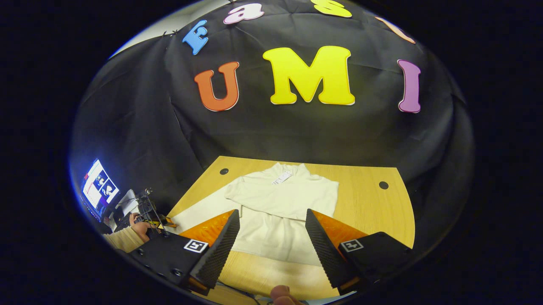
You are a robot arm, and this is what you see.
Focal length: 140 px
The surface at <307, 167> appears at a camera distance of 716 mm.
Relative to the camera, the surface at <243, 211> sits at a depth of 521 mm.
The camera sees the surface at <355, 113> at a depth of 497 mm.
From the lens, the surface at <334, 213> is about 452 mm away.
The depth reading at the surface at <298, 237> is 386 mm.
